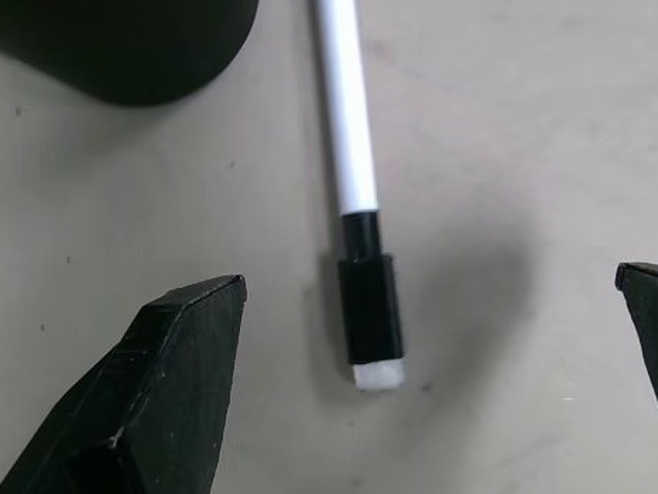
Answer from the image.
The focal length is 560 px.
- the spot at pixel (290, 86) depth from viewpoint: 136 mm.
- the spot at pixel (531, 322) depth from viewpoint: 126 mm.
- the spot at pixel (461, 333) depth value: 128 mm.
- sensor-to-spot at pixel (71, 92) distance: 141 mm.
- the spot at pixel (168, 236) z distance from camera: 138 mm.
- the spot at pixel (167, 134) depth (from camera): 139 mm.
